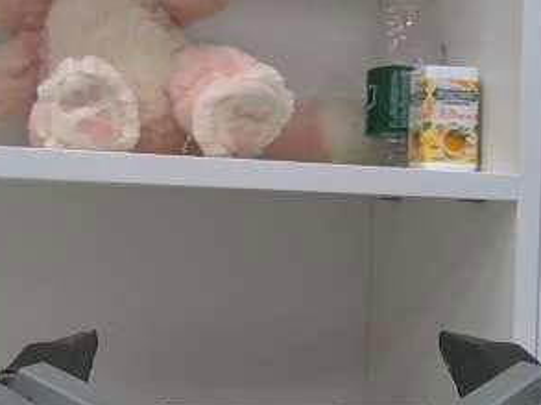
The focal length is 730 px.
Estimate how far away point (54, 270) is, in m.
0.650
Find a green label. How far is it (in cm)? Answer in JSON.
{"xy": [388, 82], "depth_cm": 57.6}
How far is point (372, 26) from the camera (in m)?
0.727
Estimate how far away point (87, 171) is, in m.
0.424
